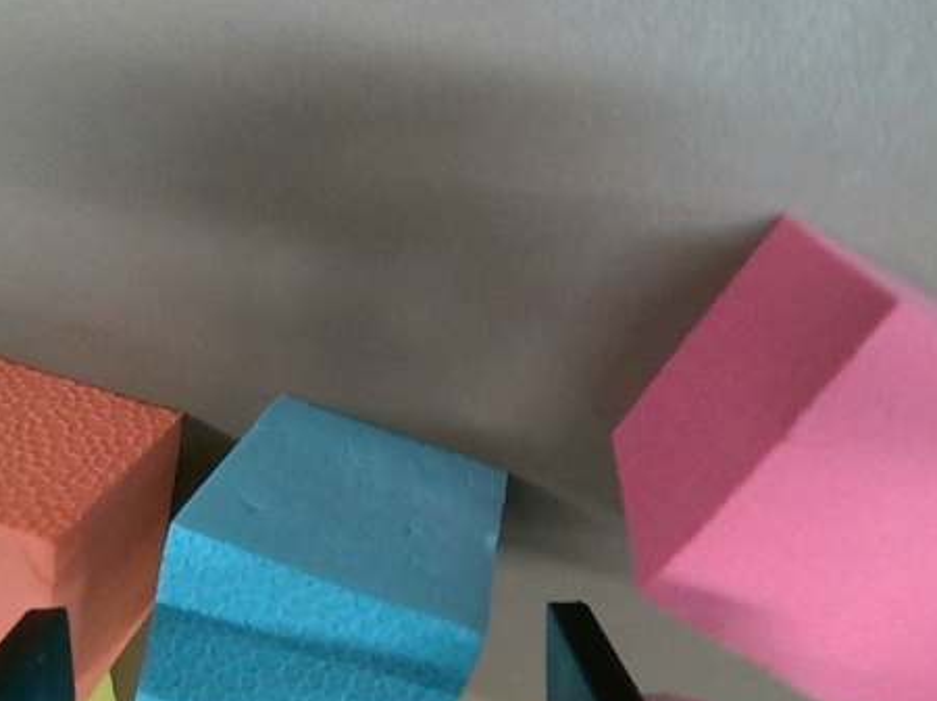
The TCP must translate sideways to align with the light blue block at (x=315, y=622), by 0.1 inches to the right.
